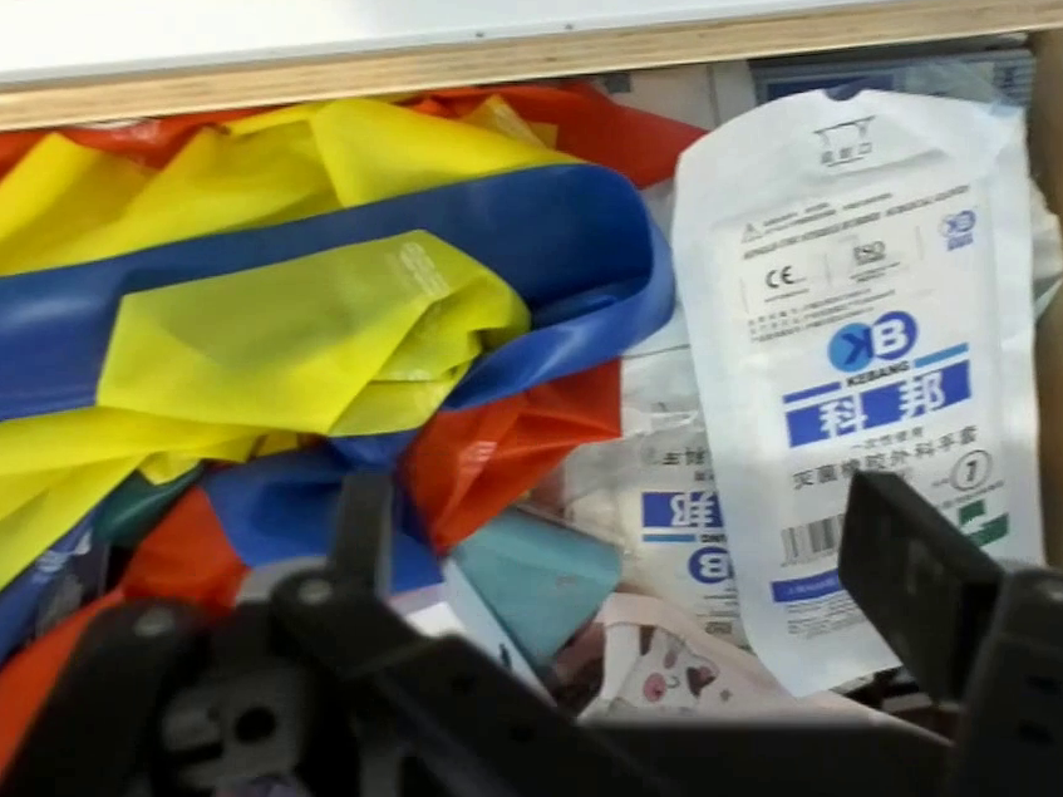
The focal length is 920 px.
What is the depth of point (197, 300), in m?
0.31
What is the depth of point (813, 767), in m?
0.09
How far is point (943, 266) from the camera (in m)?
0.34
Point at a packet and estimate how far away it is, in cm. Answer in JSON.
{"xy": [852, 231], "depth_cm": 33.2}
